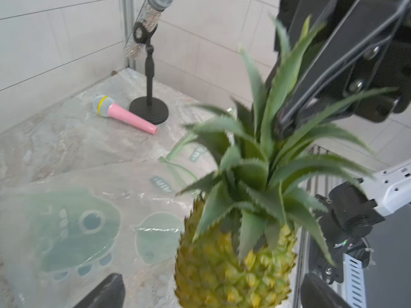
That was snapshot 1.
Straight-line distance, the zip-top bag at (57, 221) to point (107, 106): 28.9 centimetres.
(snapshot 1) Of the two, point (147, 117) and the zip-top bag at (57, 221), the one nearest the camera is the zip-top bag at (57, 221).
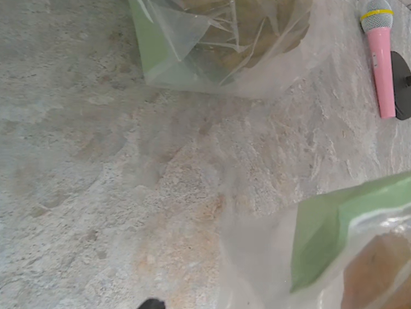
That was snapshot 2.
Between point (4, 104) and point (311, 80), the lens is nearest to point (4, 104).
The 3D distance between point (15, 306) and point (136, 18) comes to 15.9 centimetres.
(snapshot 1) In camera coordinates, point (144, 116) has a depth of 60.4 centimetres.
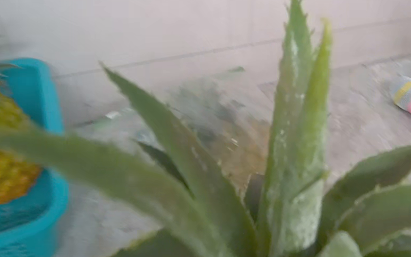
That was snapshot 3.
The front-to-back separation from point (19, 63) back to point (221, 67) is 10.2 centimetres.
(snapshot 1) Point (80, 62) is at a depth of 62.7 centimetres.
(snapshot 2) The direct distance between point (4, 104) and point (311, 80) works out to 30.5 centimetres.
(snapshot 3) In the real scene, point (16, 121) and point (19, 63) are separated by 9.1 centimetres, point to point.
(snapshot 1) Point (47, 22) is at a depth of 50.9 centimetres.
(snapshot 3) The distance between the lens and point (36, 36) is 51.2 centimetres.
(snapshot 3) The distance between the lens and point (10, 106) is 45.6 centimetres.
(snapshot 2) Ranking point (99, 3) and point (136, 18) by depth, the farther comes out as point (99, 3).
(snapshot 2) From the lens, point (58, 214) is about 25.1 centimetres away.
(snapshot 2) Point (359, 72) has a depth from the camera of 49.7 centimetres.
